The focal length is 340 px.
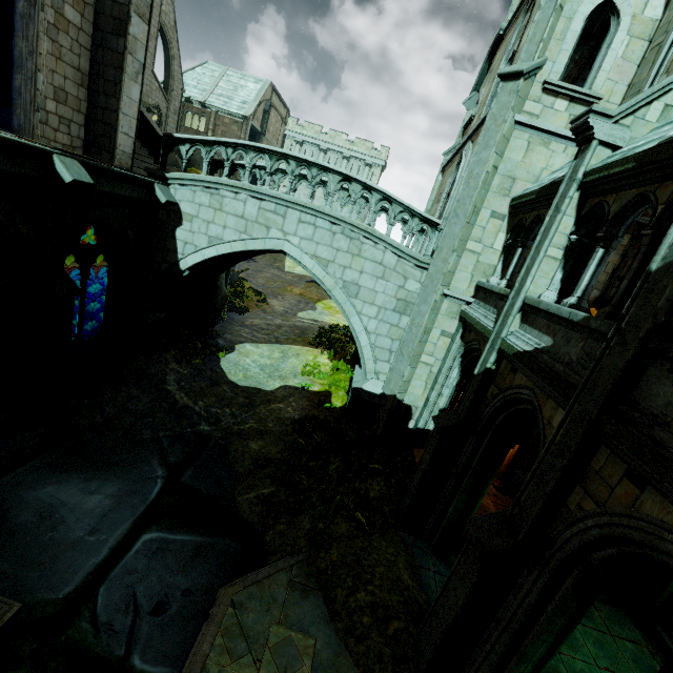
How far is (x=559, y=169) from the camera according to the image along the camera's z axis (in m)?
8.55

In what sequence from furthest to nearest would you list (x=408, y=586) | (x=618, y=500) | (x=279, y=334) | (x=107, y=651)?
(x=279, y=334), (x=408, y=586), (x=107, y=651), (x=618, y=500)

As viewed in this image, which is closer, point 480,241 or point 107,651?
point 107,651

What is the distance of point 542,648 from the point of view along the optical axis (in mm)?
4336

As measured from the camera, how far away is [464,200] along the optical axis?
9242 mm

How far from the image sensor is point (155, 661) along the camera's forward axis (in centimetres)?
504

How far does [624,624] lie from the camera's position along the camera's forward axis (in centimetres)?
763

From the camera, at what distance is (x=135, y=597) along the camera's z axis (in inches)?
225

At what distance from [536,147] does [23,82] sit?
13.3 meters

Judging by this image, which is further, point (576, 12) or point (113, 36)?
point (113, 36)

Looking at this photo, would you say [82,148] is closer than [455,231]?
No

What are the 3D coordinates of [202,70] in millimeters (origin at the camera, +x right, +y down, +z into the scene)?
(-17631, -34916, 44250)

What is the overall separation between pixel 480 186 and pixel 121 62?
35.4ft

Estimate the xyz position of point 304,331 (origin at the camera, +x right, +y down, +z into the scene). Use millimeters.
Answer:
(-1939, -286, 20344)

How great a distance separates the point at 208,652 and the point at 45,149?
30.6ft

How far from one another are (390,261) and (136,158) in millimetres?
9554

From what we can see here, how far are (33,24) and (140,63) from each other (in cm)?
255

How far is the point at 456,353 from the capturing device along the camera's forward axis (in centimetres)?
1010

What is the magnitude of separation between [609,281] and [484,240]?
29.6 ft

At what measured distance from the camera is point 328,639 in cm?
572

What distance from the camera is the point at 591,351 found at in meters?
4.65

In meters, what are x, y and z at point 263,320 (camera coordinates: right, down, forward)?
(-4.58, -1.02, 21.08)

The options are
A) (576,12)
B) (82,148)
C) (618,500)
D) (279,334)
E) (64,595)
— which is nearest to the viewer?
(618,500)
